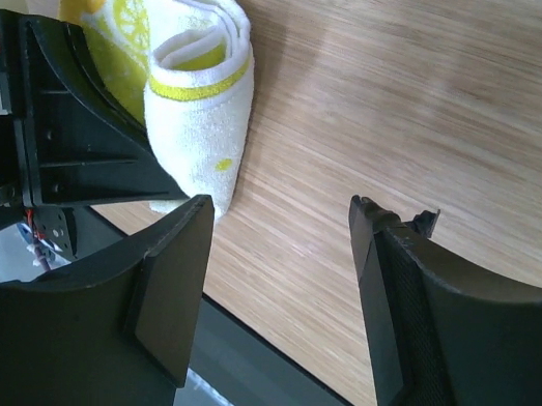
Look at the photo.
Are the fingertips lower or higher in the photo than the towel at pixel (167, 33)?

lower

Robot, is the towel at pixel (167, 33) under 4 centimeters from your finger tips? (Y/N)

N

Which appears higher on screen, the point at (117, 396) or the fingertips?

the fingertips

